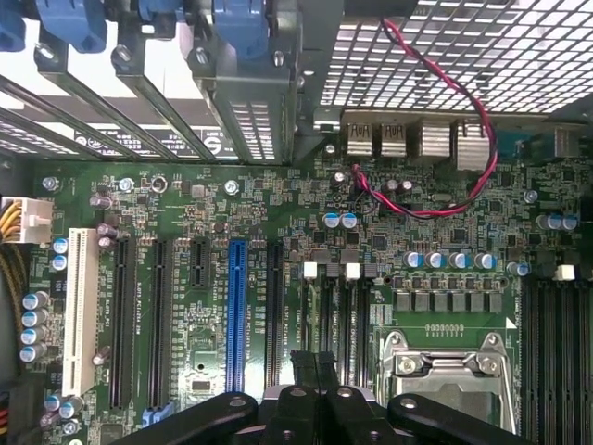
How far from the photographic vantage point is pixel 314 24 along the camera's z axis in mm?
98

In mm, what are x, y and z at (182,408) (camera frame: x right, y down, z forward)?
(-62, 100, 200)

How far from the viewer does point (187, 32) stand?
0.315ft

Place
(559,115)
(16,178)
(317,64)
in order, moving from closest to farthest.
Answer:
1. (317,64)
2. (559,115)
3. (16,178)

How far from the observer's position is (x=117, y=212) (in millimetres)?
204

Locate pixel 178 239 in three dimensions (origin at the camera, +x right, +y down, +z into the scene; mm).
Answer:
(-66, 7, 204)

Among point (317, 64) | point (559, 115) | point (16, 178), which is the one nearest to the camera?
point (317, 64)

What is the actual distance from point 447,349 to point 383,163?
4.38 inches

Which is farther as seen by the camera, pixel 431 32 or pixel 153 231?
pixel 153 231

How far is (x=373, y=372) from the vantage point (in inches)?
7.98

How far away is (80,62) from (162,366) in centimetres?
15.9

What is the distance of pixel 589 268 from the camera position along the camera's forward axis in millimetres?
196

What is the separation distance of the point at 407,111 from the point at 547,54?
6.2cm

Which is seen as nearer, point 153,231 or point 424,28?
point 424,28

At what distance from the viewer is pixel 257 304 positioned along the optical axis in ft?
0.668

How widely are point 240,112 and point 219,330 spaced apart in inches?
5.02

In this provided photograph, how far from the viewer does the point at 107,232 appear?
193mm

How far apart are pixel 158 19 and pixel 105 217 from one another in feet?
0.457

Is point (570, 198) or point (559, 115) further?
point (570, 198)

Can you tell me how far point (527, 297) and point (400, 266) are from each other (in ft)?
0.245

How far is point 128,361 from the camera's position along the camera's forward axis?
7.83 inches

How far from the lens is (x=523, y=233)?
8.26 inches

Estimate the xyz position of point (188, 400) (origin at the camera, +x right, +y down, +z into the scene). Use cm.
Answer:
(-5.9, 9.6, 20.1)
